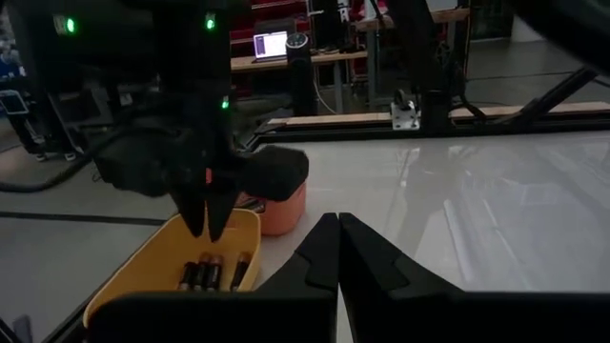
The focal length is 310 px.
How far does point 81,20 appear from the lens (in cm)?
16.8

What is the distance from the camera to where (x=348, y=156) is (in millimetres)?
560

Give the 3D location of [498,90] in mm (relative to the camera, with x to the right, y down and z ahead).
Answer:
(2020, -896, 3240)

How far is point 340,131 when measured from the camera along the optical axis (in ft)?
2.11

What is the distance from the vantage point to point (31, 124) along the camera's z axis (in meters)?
3.21

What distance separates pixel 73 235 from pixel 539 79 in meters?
4.52

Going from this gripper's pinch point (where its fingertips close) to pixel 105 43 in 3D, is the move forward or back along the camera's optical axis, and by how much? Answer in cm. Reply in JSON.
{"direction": "forward", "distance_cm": 7.0}

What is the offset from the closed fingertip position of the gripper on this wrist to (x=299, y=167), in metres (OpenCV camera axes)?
(-0.016, -0.025, 0.135)

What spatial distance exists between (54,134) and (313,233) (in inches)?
161.71

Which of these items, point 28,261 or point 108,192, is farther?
point 108,192

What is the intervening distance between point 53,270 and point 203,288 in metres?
1.94

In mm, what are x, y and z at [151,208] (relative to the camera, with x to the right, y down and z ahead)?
(-1105, 238, 2173)

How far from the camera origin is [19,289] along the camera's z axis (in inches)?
62.53

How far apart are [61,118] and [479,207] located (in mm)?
3875

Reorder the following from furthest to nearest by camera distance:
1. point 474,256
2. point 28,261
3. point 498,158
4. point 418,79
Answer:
point 28,261 > point 418,79 > point 498,158 > point 474,256

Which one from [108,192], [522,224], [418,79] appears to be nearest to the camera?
[522,224]

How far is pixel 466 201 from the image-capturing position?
0.39 m

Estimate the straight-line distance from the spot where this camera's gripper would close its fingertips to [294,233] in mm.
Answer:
277

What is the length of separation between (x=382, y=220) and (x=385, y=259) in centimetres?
32.2

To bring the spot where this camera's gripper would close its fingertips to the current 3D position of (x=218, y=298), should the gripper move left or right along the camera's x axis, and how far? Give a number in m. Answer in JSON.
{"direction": "left", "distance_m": 0.020}

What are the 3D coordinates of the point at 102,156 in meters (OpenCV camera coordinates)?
(-0.130, -0.011, 0.194)

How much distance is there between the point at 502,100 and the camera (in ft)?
9.61

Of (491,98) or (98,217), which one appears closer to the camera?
(98,217)

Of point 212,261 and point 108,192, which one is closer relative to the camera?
point 212,261

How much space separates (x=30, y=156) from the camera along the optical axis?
136.60 inches

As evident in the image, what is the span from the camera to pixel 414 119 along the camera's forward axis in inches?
24.37

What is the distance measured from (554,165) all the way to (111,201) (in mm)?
2665
